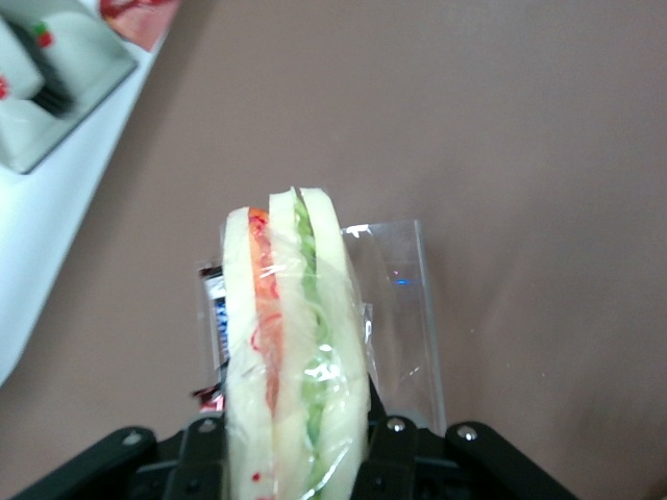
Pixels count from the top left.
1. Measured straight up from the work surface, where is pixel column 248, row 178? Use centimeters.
0.0 cm
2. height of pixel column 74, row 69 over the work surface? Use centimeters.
2.4 cm
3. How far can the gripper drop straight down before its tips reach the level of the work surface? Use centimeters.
27.2 cm
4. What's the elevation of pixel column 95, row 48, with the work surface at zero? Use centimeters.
2.1 cm
